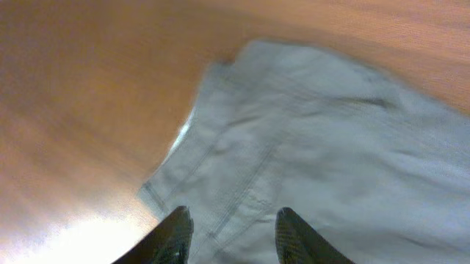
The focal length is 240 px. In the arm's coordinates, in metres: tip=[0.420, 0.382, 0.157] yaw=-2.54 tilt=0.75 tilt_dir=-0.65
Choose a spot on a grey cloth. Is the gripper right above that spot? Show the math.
Grey cloth: at (313, 138)
Spot straight below the gripper: (277, 206)
Offset right in the image: about 0.042 m
Offset up in the image: about 0.070 m
Image right, in the arm's axes = (cos(yaw), sin(yaw)) = (cos(-2.54), sin(-2.54)) = (-0.824, -0.566)
Image up, in the arm's axes = (-sin(yaw), cos(yaw)) = (0.566, -0.824)
Move = offset right * image right + offset up * image up = 0.042 * (-0.824, -0.566) + 0.070 * (0.566, -0.824) = (0.005, -0.081) m
Target = tip + move = (0.420, 0.382) + (0.005, -0.081) = (0.425, 0.301) m
Length of the move = sqrt(0.005^2 + (-0.081)^2) = 0.081 m
Lined up (within 0.02 m)? 0.081 >= 0.02, so no
